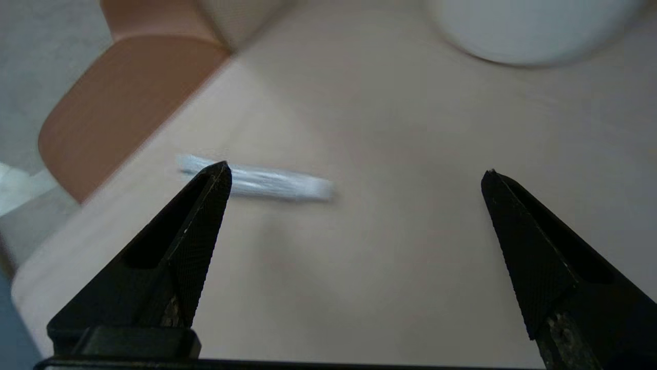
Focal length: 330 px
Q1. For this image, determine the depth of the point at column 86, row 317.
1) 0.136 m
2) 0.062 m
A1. 2) 0.062 m

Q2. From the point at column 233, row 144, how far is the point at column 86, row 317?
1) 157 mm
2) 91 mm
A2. 1) 157 mm

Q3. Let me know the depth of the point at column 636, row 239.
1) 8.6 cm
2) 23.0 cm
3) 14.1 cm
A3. 3) 14.1 cm

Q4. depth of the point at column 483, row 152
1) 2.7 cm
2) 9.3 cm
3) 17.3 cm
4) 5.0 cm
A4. 3) 17.3 cm

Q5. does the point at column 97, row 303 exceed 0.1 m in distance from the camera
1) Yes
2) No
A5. 2) No

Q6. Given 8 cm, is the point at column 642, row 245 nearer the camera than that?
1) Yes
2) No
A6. 2) No

